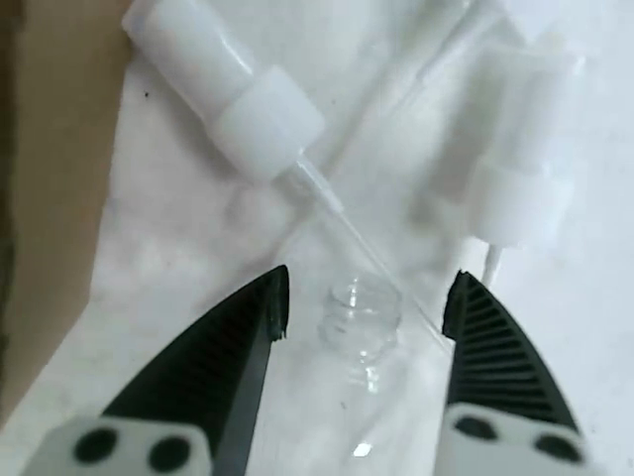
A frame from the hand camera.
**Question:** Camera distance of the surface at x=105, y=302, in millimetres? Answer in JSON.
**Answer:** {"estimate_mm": 146}

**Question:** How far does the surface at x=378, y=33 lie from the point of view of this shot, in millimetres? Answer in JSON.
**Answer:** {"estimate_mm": 123}

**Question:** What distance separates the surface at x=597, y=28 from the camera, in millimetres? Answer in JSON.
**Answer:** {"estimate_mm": 119}

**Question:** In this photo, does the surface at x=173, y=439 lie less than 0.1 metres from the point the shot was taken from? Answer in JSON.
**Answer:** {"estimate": true}

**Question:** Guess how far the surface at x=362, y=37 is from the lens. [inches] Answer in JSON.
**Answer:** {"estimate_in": 4.9}

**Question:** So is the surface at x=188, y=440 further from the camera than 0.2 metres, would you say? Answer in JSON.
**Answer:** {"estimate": false}

